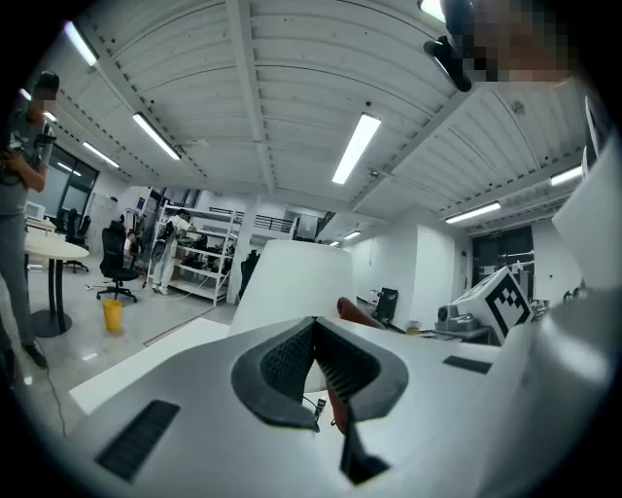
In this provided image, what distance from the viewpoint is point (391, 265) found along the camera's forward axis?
3274mm

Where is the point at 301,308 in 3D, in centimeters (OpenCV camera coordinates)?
(-1.1, 6.9, 16.0)

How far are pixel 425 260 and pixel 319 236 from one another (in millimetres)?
3393

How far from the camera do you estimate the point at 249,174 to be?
291.6 cm

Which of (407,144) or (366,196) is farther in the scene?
(366,196)

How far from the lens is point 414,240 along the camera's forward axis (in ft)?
8.791

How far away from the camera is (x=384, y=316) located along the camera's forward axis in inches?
115.75

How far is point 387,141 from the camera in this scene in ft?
5.156

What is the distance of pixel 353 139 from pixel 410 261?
2558mm

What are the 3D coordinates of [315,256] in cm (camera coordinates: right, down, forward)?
(0.5, 1.0, 18.1)

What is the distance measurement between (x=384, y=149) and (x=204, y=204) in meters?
6.186

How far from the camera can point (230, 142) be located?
1.827 meters

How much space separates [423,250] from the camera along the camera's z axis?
258.2 cm

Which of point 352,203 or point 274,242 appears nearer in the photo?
point 274,242

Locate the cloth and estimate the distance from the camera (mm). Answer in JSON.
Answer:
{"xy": [355, 314], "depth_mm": 143}

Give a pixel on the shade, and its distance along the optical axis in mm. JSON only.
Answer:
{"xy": [292, 281], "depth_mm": 170}

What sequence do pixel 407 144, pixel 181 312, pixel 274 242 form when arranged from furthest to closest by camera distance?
1. pixel 181 312
2. pixel 407 144
3. pixel 274 242

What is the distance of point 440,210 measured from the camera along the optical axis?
2.614 m

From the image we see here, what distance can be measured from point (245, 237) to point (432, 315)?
440.2cm
